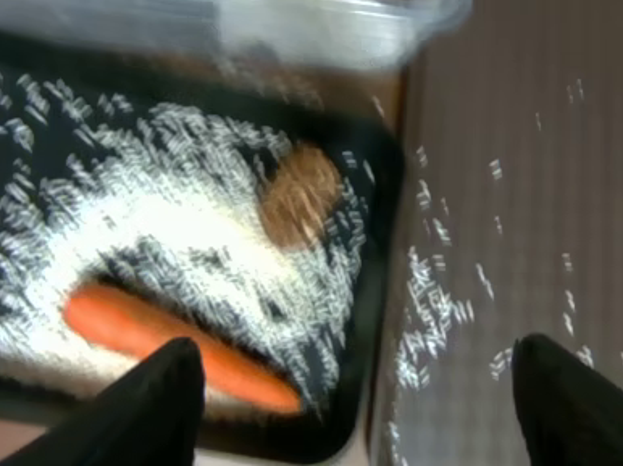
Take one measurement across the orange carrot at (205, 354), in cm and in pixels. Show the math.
Real size ≈ 12.8 cm
Opposite edges: (68, 301), (294, 388)
Apparent size = √((294 − 68)² + (388 − 301)²) = 242 px
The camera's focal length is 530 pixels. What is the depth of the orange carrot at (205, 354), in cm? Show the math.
Distance = focal length × real size ÷ apparent size = 530 × 12.8 ÷ 242 = 28.0 cm
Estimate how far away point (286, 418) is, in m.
0.298
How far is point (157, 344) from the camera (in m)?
0.272
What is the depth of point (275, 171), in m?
0.326
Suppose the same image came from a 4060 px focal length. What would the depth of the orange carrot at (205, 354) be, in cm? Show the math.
Distance = focal length × real size ÷ apparent size = 4060 × 12.8 ÷ 242 = 214.7 cm
